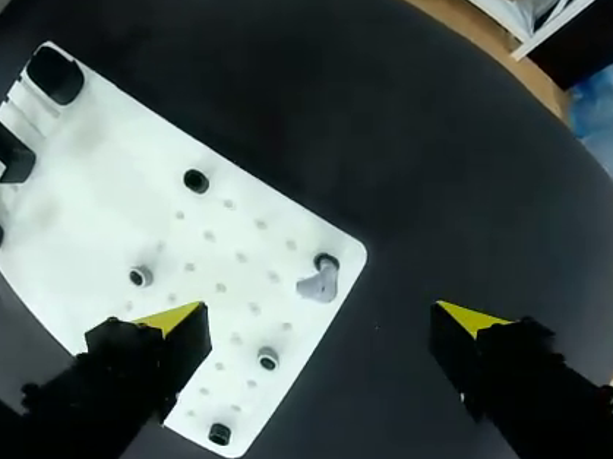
**Could you estimate how far the point at (468,331) is from the camera?
Options: 13.2cm | 7.8cm | 4.6cm**
7.8cm

**If I drew a straight line from the point at (281,38) to the point at (482,167), how long would it be?
Options: 32.1cm | 16.2cm**
16.2cm

**Using depth, how far is the point at (375,108) from the point at (501,183)?
Options: 10.5cm | 21.8cm**
10.5cm

**Let me know the depth of the point at (490,126).
Options: 35.5cm | 18.8cm**
18.8cm

**what depth is the point at (375,108) at
Options: 17.8cm | 10.4cm**
17.8cm

**Has the point at (482,167) got more than 46cm of space between it and the camera?
Options: No | Yes**
No

**Checking: how far is the point at (501,183) from my camera right now?
Options: 6.0cm | 32.7cm | 10.5cm | 18.5cm**
18.5cm

